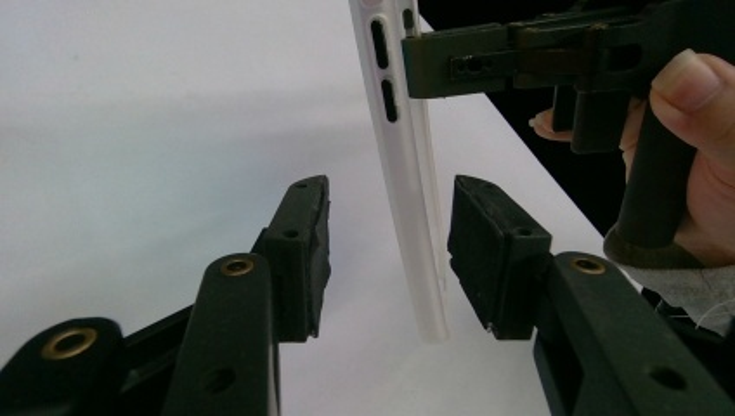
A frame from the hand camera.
**Question:** Which has more distance from the camera: the surface at (649, 222) or the surface at (217, 87)?
**Answer:** surface at (217, 87)

**Question:** How far does the camera sit from the surface at (718, 143)? Report lengths in mm. No need to be exact. Just the number.
**Answer:** 119

**Question:** Please give distance of the surface at (108, 316) from the surface at (217, 87). Report lengths in mm. No need to be exact. Just the number.
**Answer:** 172

**Question:** Order the surface at (108, 316) and the surface at (224, 54) by distance to the camera: which is closest?
**Answer:** surface at (108, 316)

**Question:** between the surface at (380, 279) and the surface at (482, 113) which is further from camera
**Answer:** surface at (482, 113)

**Question:** How far is it from the surface at (380, 279) over to the surface at (649, 222)? Report lengths in mm. No need to be exact. Just the number.
**Answer:** 155

**Question:** distance the surface at (224, 54) and the surface at (718, 143)
Report lengths in mm. No need to be exact. Just the number.
**Answer:** 300

